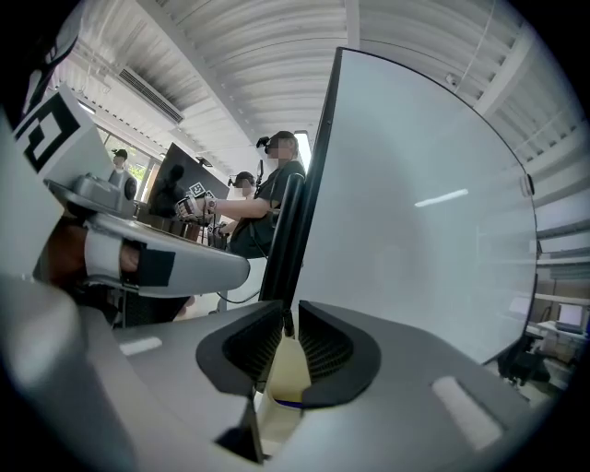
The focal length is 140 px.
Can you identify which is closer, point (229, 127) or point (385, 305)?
point (385, 305)

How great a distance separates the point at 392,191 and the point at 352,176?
0.208 ft

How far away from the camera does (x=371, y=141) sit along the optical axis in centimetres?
18.3

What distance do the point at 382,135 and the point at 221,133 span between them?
306.5 centimetres

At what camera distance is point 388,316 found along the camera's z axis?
0.508ft

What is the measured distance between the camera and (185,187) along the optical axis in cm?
118.6

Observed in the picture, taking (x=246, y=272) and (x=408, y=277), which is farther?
(x=408, y=277)

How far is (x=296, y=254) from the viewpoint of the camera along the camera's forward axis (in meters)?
0.170

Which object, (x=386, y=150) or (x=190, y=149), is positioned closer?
(x=386, y=150)

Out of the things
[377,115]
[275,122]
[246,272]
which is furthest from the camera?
[275,122]

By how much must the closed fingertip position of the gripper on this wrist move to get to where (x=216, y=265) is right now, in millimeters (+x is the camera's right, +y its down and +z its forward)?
(-48, -30, -17)

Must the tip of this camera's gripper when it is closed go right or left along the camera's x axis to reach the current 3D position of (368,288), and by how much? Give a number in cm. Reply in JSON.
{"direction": "right", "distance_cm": 10.4}

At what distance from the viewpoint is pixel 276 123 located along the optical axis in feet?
6.050

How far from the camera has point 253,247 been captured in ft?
1.976

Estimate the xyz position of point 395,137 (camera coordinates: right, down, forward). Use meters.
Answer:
(0.178, -0.166, 0.181)

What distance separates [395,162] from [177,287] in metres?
0.294

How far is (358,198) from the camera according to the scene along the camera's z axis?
0.576ft

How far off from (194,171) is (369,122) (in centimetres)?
165.6

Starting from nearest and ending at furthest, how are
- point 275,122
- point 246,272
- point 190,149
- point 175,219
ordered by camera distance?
point 246,272, point 175,219, point 275,122, point 190,149

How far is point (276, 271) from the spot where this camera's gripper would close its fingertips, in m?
0.057

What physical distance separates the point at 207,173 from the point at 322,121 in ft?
5.716

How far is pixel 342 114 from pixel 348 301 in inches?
11.76

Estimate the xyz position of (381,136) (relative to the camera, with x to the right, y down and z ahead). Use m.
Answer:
(0.147, -0.162, 0.183)

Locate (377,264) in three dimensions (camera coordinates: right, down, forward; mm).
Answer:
(110, 41, 164)

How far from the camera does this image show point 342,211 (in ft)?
0.575

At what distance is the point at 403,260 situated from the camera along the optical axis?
161mm

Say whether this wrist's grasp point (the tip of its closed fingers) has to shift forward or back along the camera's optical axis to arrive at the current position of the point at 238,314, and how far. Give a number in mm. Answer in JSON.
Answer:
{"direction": "back", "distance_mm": 30}
